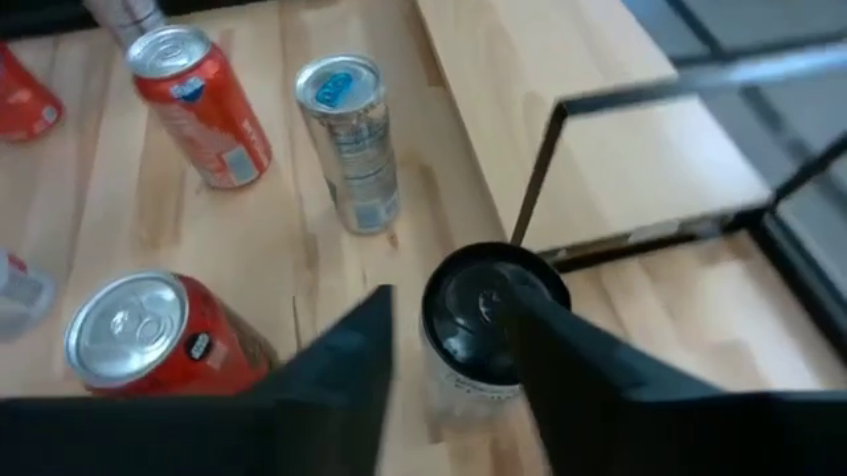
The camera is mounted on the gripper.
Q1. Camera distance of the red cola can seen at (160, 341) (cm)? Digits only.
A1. 18.7

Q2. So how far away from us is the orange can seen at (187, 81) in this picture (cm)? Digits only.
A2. 28.2

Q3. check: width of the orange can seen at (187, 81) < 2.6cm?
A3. no

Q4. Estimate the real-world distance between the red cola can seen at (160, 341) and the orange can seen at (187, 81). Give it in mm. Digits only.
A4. 180

